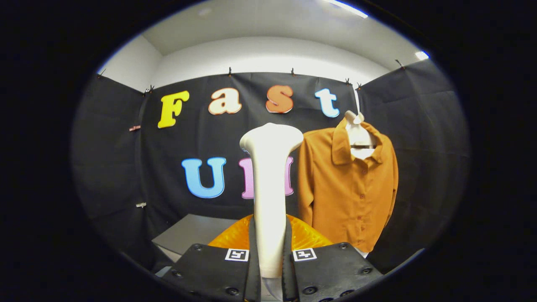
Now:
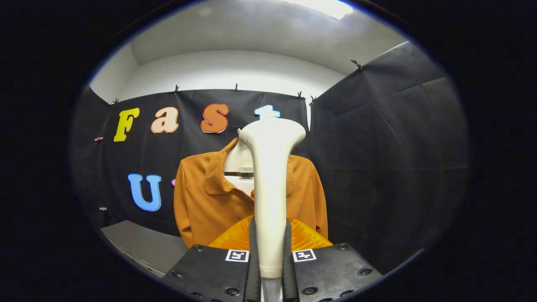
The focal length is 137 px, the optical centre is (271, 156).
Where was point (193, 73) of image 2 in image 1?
[242, 55]
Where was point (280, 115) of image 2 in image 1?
[336, 99]
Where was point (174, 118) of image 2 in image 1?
[236, 99]
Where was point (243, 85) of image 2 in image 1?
[297, 70]
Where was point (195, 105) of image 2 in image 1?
[256, 87]
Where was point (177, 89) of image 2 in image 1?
[230, 71]
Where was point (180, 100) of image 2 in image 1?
[238, 82]
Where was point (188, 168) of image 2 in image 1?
[313, 142]
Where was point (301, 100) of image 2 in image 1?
[349, 86]
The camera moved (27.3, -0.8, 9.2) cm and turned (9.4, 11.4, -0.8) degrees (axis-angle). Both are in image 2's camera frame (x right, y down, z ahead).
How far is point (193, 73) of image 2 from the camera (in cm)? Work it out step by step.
In image 1: (242, 55)
Lens distortion: too large to triangulate
Depth ≈ 85.8 cm
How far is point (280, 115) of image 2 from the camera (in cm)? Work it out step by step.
In image 1: (336, 99)
Lens distortion: too large to triangulate
Depth ≈ 105.1 cm
